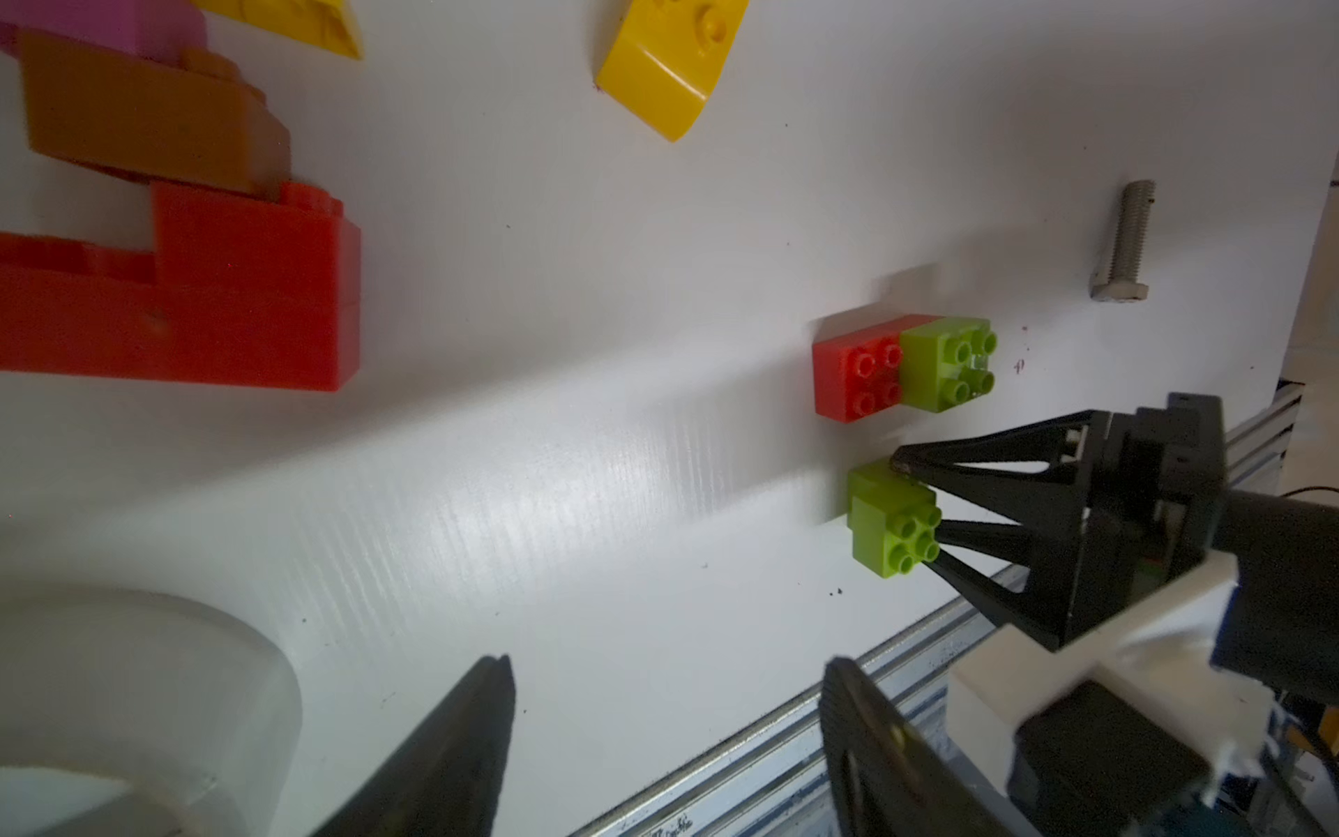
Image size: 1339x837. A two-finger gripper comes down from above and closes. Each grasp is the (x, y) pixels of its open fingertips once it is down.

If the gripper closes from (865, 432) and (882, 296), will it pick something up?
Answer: Yes

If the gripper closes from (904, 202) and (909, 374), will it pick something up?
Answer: No

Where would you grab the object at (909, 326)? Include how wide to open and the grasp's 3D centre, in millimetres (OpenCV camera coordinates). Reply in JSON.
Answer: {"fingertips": [[885, 302], [886, 425]], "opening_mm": 54, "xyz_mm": [98, -22, 211]}

